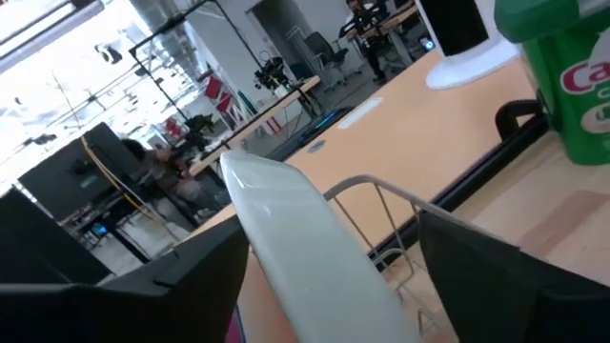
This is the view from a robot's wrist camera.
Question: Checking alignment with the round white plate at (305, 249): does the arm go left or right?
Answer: Left.

